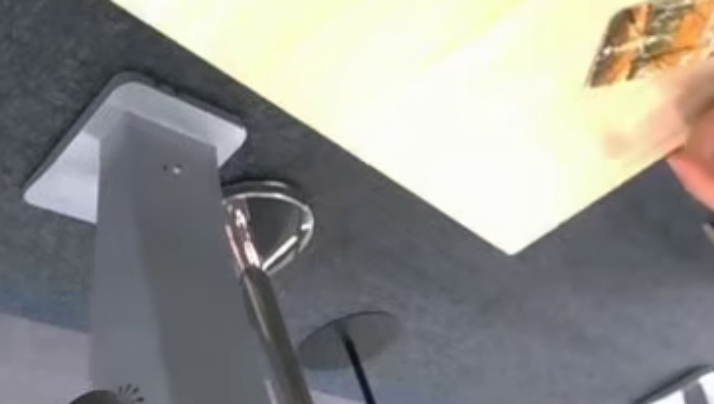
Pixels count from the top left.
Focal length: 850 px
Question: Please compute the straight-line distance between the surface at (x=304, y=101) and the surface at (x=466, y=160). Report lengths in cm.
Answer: 12.9 centimeters

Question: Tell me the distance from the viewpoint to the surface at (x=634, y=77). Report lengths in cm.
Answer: 52.2 centimeters

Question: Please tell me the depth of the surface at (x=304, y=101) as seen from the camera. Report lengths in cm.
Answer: 43.8 centimeters

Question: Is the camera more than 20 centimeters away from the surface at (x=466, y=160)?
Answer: yes

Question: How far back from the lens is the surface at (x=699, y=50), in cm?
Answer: 52.5 centimeters

